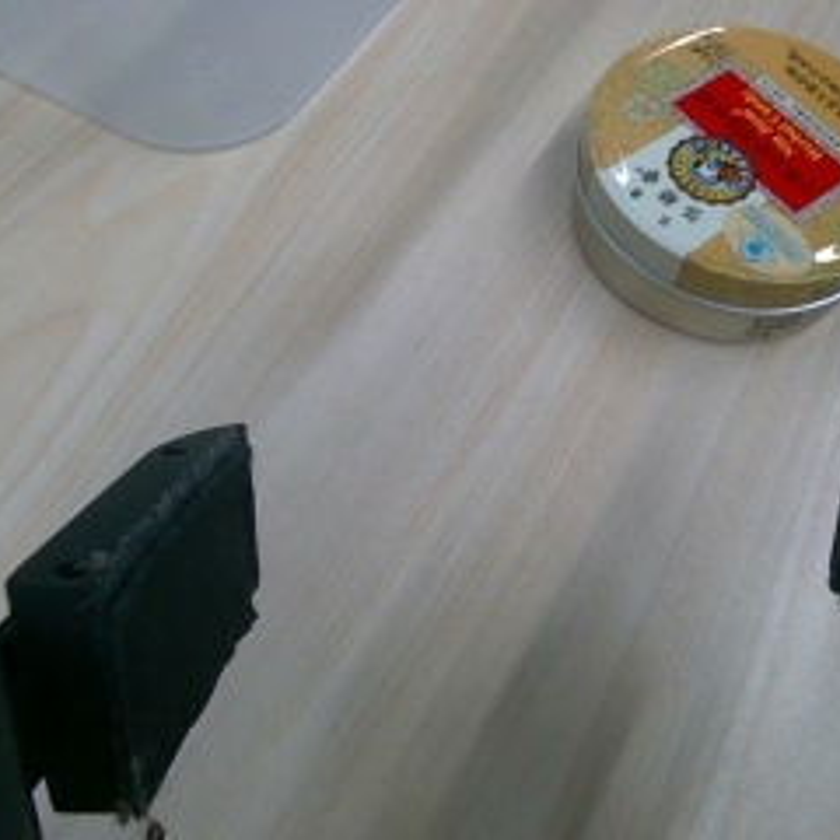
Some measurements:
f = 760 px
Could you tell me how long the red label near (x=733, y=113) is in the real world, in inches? I'd guess 1.4 in.
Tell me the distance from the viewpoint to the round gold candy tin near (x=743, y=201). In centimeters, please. That's 15.2 cm.
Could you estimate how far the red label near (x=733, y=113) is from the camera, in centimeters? I'd estimate 16.1 cm.
